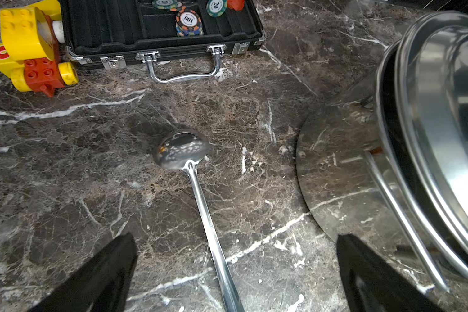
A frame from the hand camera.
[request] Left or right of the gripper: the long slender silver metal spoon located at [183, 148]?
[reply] Left.
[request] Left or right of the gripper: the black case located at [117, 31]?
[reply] Left.
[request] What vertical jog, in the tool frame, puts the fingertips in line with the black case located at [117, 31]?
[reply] Up: 6.4 cm.
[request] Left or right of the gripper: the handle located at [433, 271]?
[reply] Right.
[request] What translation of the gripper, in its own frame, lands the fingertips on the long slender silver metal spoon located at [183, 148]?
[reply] Left: 6.4 cm, then down: 5.1 cm, then forward: 15.5 cm.
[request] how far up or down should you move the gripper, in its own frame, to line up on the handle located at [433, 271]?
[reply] Down: 6.0 cm.
